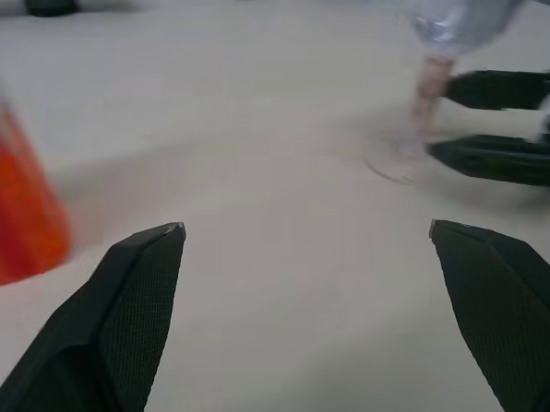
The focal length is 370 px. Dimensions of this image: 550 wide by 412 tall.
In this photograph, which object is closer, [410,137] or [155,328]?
[155,328]

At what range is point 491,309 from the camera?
7.5cm

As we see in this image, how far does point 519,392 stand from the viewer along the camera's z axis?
0.067 meters

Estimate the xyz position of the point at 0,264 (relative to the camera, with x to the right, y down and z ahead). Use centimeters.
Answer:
(-12.6, 2.7, 16.7)

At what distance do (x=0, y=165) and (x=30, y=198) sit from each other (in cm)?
2.0

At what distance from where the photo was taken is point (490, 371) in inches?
2.98

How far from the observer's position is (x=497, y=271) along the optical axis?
2.85 inches

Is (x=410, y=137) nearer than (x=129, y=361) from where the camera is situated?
No

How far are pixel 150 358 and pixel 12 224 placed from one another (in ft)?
0.410

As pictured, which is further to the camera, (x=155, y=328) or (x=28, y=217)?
(x=28, y=217)

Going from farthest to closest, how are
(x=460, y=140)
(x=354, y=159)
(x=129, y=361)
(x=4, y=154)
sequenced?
(x=354, y=159) → (x=460, y=140) → (x=4, y=154) → (x=129, y=361)

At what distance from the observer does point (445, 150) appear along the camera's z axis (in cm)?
21.0

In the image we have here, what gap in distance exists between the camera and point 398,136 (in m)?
0.283

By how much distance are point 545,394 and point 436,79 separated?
19.9cm

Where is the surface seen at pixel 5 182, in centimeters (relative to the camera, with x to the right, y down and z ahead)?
(-11.1, -1.0, 15.0)

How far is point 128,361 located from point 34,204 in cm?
13.1

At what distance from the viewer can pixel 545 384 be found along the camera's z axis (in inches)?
2.35

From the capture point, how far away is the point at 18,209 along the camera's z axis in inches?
6.28

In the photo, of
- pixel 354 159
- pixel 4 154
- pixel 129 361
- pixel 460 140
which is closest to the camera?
pixel 129 361

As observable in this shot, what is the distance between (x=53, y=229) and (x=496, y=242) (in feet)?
0.610

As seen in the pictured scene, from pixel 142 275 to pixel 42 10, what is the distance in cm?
53.4

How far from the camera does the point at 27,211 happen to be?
0.163 metres

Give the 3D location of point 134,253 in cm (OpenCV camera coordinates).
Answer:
(-2.9, 1.0, 7.5)
